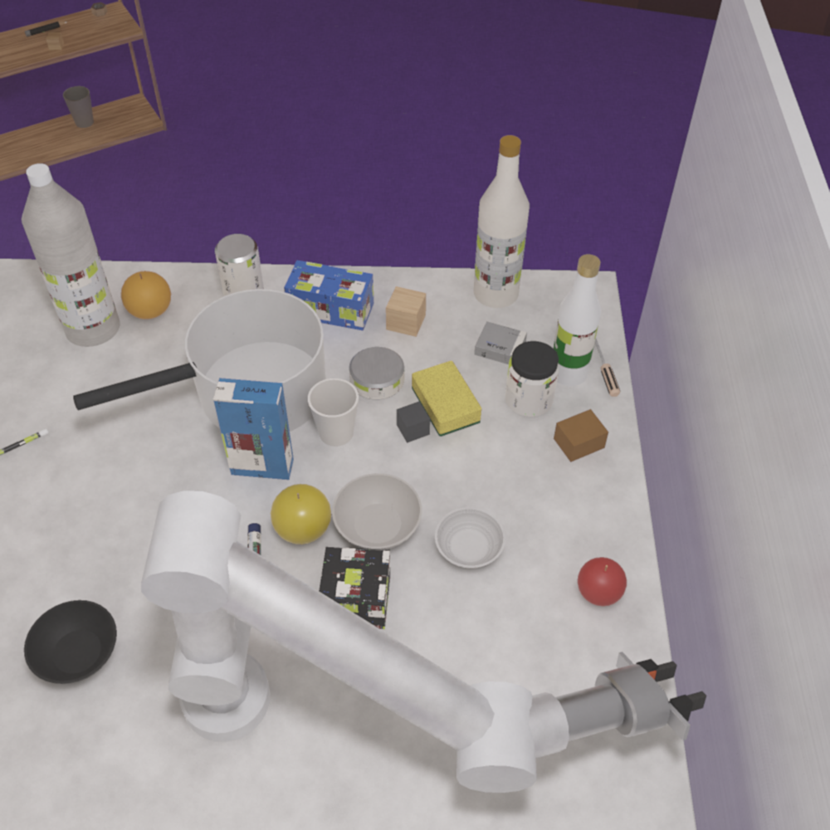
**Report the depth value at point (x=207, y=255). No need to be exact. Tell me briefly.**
Looks like 2.8 metres.

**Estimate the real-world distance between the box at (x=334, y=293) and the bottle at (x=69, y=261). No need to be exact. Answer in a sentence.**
That's roughly 0.4 metres.

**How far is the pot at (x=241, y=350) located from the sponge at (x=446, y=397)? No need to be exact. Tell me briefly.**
~0.3 metres

